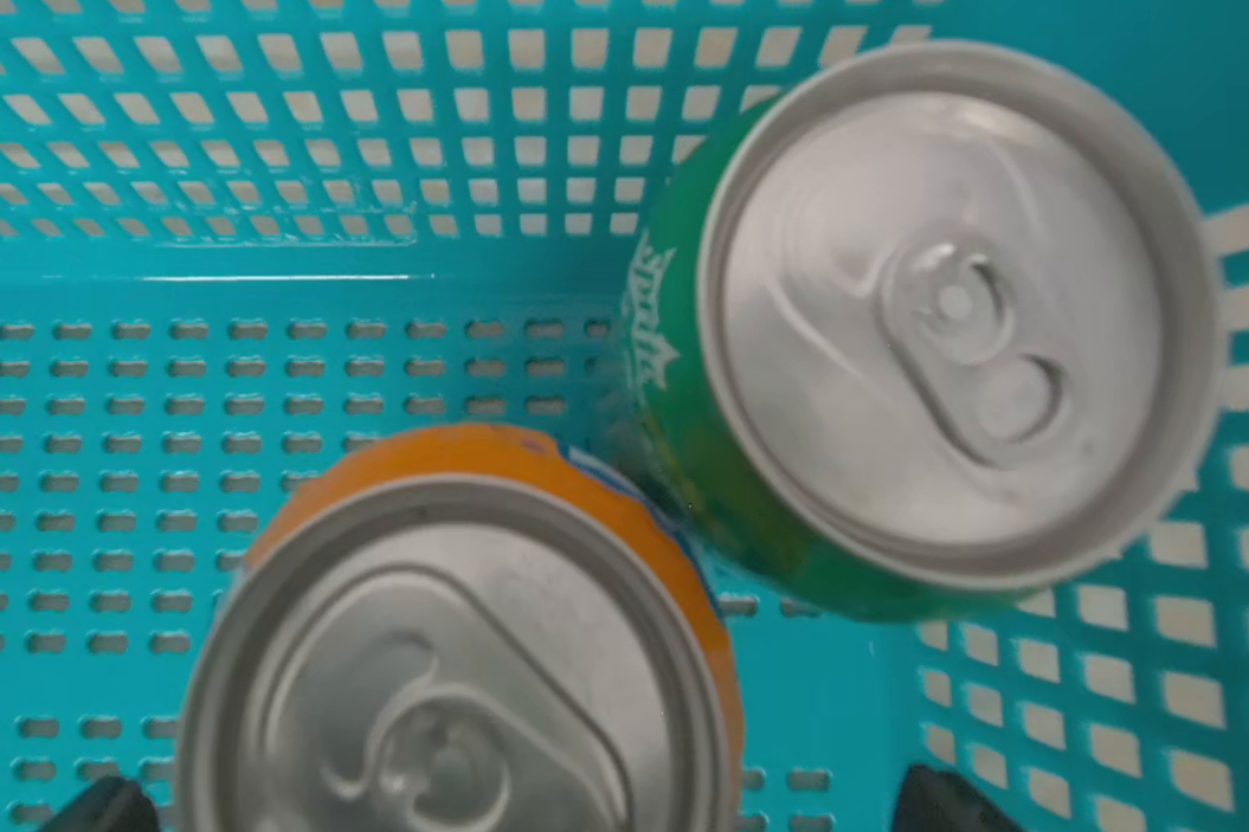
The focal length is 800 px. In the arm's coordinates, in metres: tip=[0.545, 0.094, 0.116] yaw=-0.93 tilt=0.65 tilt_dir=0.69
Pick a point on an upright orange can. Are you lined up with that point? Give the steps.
Upright orange can: pixel (454, 723)
Spot straight below the gripper: (534, 790)
Gap right in the picture ≈ -0.007 m
Gap up in the picture ≈ 0.012 m
Picture right, in the arm's axes = (cos(yaw), sin(yaw)) = (cos(-0.93), sin(-0.93)) = (0.598, -0.802)
Picture up, in the arm's axes = (-sin(yaw), cos(yaw)) = (0.802, 0.598)
Move = gap right · picture right + gap up · picture up = -0.007 · (0.598, -0.802) + 0.012 · (0.802, 0.598) = (0.005, 0.013) m
Target = tip + move = (0.545, 0.094) + (0.005, 0.013) = (0.550, 0.107) m
Length of the move = √(0.005² + 0.013²) = 0.014 m
Lined up (within 0.02 m)? 0.014 < 0.02, so yes
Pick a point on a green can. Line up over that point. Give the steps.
Green can: pixel (933, 317)
Spot straight below the gripper: (534, 790)
Gap right in the picture ≈ 0.043 m
Gap up in the picture ≈ 0.051 m
Picture right, in the arm's axes = (cos(yaw), sin(yaw)) = (cos(-0.93), sin(-0.93)) = (0.598, -0.802)
Picture up, in the arm's axes = (-sin(yaw), cos(yaw)) = (0.802, 0.598)
Move = gap right · picture right + gap up · picture up = 0.043 · (0.598, -0.802) + 0.051 · (0.802, 0.598) = (0.067, -0.004) m
Target = tip + move = (0.545, 0.094) + (0.067, -0.004) = (0.612, 0.090) m
Length of the move = √(0.067² + (-0.004)²) = 0.067 m
Already lined up (within 0.02 m)? 0.067 ≥ 0.02, so no
